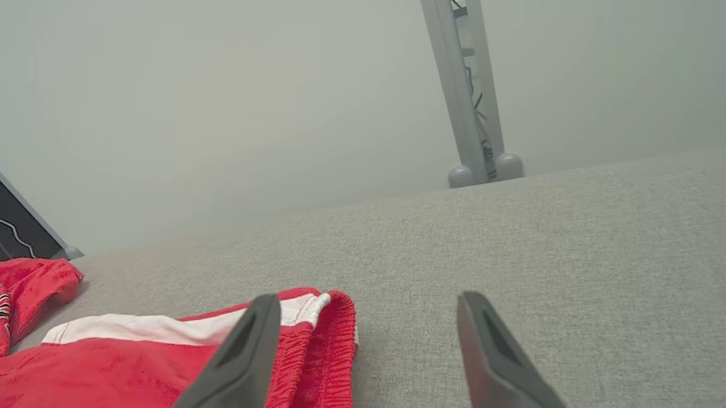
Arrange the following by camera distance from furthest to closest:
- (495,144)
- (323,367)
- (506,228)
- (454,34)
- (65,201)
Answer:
(65,201) → (495,144) → (454,34) → (506,228) → (323,367)

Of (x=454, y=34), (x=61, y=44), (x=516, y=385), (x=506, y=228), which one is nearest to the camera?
(x=516, y=385)

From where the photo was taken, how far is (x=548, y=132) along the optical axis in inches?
25.61

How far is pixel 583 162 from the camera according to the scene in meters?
0.657

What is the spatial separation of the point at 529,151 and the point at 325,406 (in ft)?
1.889

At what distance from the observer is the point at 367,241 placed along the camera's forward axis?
0.368m

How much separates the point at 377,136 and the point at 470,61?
17.1 cm

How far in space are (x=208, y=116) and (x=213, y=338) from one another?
565mm

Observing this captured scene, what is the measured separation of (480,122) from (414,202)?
303mm

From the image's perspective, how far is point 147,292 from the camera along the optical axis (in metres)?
0.424

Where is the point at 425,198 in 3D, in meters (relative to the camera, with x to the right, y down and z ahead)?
(0.059, -0.004, 0.422)

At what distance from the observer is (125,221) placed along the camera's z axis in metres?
0.958

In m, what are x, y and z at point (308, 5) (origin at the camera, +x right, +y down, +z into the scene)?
(-0.074, -0.265, 0.632)

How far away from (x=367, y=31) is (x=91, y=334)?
19.65 inches

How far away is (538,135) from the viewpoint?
0.655 m

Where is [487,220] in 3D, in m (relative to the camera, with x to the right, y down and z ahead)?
(0.096, 0.014, 0.340)

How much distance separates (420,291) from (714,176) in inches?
8.57

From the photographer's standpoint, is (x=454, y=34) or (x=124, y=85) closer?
(x=454, y=34)

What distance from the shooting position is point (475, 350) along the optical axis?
3.38 inches

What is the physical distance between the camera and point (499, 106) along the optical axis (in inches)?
25.60

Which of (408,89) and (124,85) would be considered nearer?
(408,89)

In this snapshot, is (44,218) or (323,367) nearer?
(323,367)

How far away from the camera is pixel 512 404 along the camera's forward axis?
71mm
